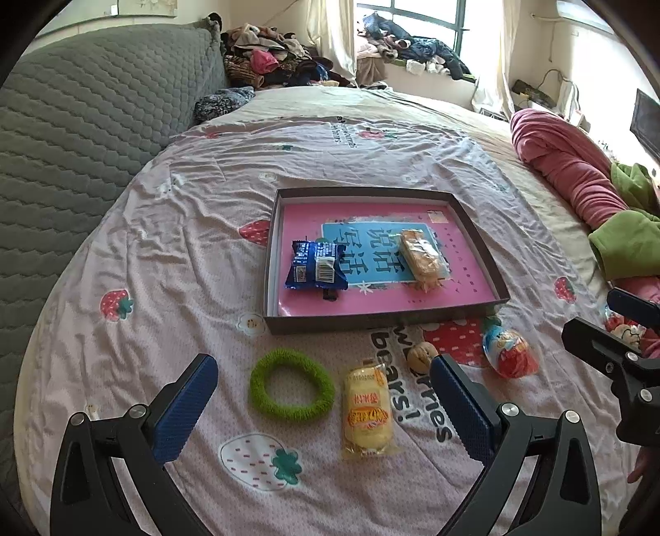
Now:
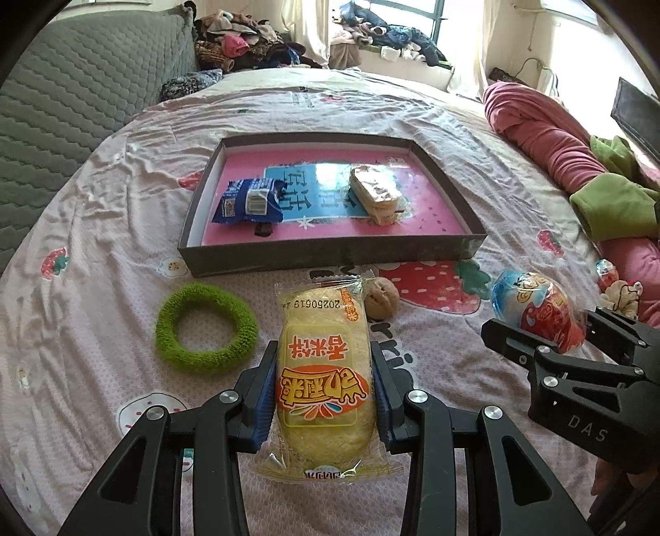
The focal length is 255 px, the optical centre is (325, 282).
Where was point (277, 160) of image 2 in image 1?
[332, 215]
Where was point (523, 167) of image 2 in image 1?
[547, 203]
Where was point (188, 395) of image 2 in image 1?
[281, 434]
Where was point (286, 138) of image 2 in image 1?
[338, 192]
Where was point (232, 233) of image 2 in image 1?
[302, 296]
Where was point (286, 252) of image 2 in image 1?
[355, 322]
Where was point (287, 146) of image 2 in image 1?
[339, 199]
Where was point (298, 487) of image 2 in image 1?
[364, 493]
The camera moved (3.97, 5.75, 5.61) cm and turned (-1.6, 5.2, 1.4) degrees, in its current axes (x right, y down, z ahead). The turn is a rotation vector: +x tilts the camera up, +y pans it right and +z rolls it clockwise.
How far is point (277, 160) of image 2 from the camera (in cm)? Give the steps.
Match in image 1: (332, 215)
Lens distortion: too large to triangulate
Depth ≈ 32.4 cm
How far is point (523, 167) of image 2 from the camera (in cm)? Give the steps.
Match in image 1: (547, 203)
Lens distortion: too large to triangulate
Depth ≈ 47.7 cm
